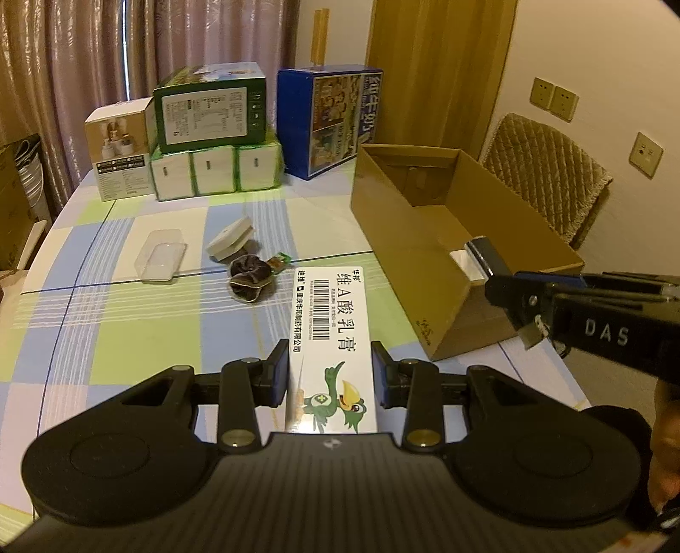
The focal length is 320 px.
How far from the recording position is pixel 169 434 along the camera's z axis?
0.056 metres

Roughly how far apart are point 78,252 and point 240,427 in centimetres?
55.8

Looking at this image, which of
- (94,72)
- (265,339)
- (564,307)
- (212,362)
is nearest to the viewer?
(564,307)

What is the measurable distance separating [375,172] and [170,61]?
1.313 m

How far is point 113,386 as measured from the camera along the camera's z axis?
0.915 ft

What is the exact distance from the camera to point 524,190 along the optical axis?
0.798m

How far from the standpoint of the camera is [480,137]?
3.181 feet

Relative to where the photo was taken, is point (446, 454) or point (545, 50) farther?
point (545, 50)

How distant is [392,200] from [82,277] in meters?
0.484

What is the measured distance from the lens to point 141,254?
43.7 centimetres

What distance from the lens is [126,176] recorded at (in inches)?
20.37

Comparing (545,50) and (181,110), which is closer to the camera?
(181,110)

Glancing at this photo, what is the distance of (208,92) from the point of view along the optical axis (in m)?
0.449

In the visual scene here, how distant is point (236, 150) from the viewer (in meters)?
0.536

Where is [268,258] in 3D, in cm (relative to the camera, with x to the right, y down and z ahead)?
(-9.5, -1.8, 46.5)

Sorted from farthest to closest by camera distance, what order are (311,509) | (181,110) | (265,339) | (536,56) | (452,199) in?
(536,56), (452,199), (181,110), (265,339), (311,509)

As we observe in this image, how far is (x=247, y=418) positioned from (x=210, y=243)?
0.402m

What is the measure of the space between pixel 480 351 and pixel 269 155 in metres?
0.484

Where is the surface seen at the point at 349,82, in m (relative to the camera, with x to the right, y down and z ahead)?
(0.036, -0.400, 0.594)

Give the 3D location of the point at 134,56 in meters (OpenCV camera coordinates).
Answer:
(-0.886, -0.956, 0.970)

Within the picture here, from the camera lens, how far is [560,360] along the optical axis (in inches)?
14.11

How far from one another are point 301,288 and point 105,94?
5.271 ft

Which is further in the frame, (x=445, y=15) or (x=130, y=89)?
(x=130, y=89)
